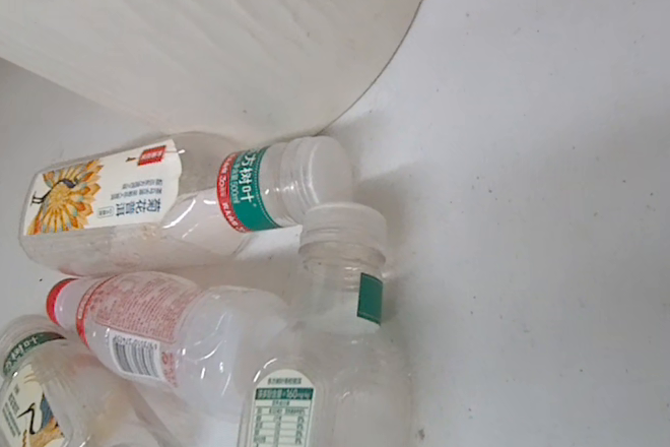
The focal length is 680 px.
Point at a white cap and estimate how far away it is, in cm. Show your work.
Location: (343, 220)
Edges: (302, 224), (386, 230)
Apparent size = √((386 − 302)² + (230 − 224)²) = 84 px
True size ≈ 3.8 cm
Distance from the camera = focal length × true size ÷ apparent size = 680 × 3.8 ÷ 84 = 30.8 cm
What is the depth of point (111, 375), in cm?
35.6
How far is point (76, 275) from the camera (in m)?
0.43
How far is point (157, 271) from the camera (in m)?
0.39
